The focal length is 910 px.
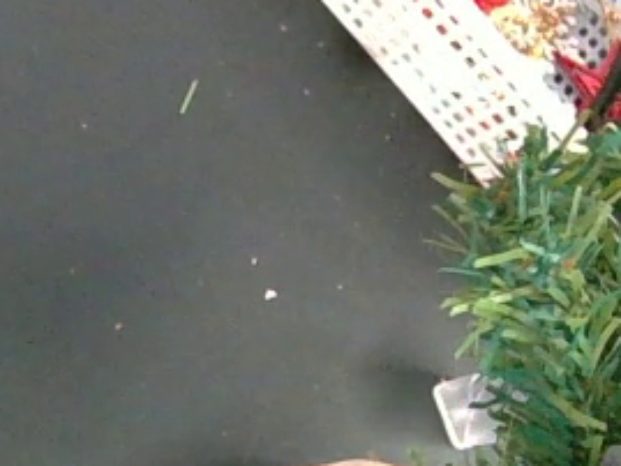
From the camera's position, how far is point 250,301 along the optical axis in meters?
0.435

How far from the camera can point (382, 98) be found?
1.696 ft

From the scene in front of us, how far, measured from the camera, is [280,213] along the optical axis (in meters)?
0.459

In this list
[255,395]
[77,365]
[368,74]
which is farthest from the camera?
[368,74]

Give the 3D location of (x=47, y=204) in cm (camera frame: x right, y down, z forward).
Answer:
(-11.9, -1.3, 39.8)

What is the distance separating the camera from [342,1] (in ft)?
1.615

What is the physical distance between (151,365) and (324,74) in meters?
0.194

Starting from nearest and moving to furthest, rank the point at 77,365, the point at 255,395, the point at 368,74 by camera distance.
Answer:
the point at 77,365, the point at 255,395, the point at 368,74

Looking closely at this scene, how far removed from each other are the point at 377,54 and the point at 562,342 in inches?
12.84

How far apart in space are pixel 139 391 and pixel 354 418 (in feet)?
0.356

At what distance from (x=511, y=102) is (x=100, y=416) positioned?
0.774 ft

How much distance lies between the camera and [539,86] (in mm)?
418

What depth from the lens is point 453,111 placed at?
19.06 inches

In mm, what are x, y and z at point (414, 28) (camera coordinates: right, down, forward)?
(51, -102, 460)

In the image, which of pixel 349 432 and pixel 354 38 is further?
pixel 354 38

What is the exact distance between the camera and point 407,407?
1.509 ft

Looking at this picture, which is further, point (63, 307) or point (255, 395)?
point (255, 395)

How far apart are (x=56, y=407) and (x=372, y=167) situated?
0.216 metres

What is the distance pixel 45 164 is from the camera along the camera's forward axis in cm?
40.4

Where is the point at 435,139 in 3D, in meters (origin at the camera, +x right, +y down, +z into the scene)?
(0.069, -0.053, 0.526)

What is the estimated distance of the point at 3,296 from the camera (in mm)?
376

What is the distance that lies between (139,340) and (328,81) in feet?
0.612
